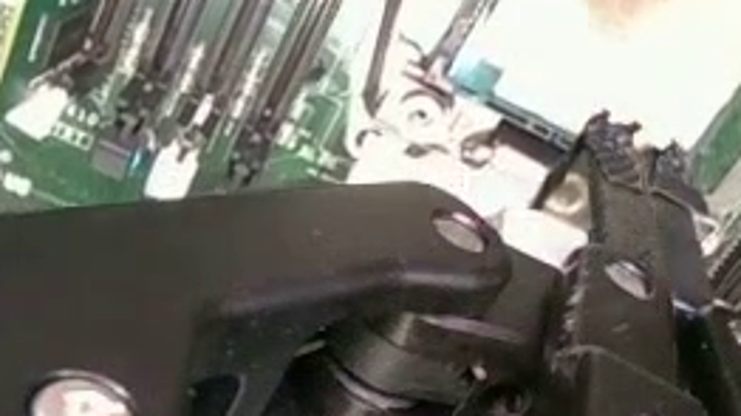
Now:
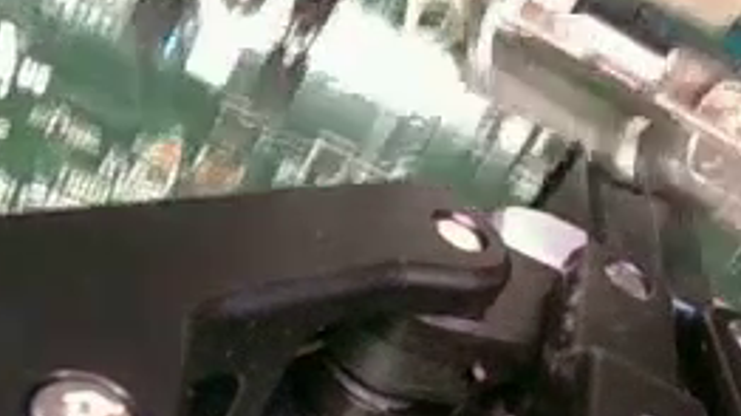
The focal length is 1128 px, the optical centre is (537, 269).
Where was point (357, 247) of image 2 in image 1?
on the gripper
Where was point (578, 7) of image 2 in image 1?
[497, 135]
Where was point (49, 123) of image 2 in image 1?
hidden
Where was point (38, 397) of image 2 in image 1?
on the gripper
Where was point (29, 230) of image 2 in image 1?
on the gripper
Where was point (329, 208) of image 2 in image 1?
on the gripper
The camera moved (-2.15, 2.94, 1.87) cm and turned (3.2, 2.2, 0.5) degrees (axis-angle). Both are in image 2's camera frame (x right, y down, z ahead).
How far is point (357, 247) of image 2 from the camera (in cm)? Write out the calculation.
Same point in image 1: it moves with the camera, so can't triangulate
Estimated depth: about 10.5 cm
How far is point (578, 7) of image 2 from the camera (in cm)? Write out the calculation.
Same point in image 1: (497, 135)
Lens distortion: small
Without the rotation = (497, 135) rotated by (-3.2, -2.2, -0.5) degrees = (453, 199)
Disparity in y = 199 - 7 = 192 px
Pixels from centre = 199 - 269 = -70 px
Depth = (focal length * move down - pixels from centre * move ahead) / disparity = (1128 * 2.94 - (-70) * 1.87) / 192 = (3316.32 - (-130.9)) / 192 = 3447.22 / 192 = 18.0 cm
